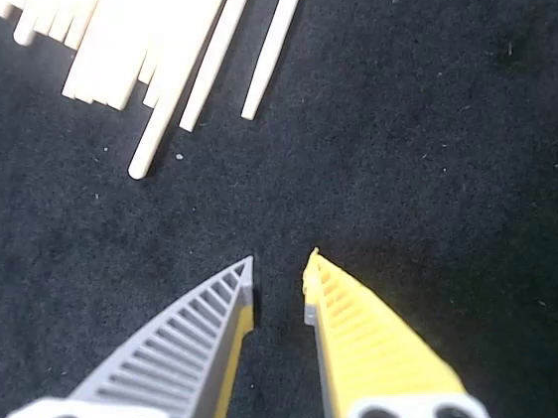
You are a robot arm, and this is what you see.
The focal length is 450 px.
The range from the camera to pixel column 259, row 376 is 149 mm.
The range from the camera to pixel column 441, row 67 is 145 mm.
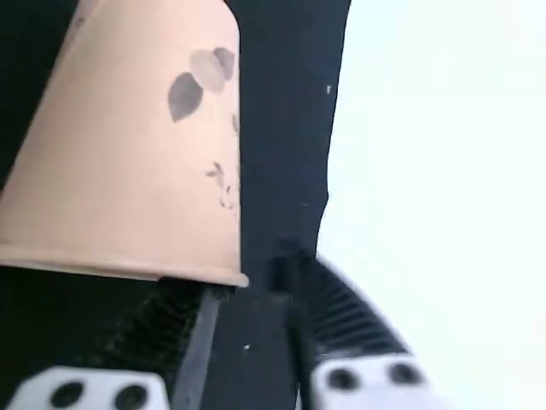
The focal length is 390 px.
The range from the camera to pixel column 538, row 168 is 382 mm.
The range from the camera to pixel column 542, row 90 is 388 mm.
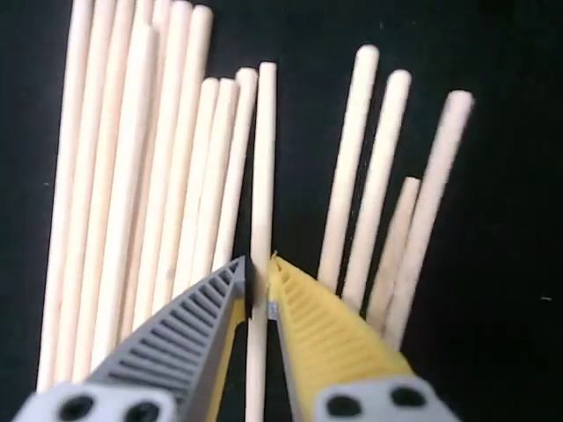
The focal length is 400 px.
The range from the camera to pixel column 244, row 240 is 146 mm.
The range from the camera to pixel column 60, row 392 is 74 mm.
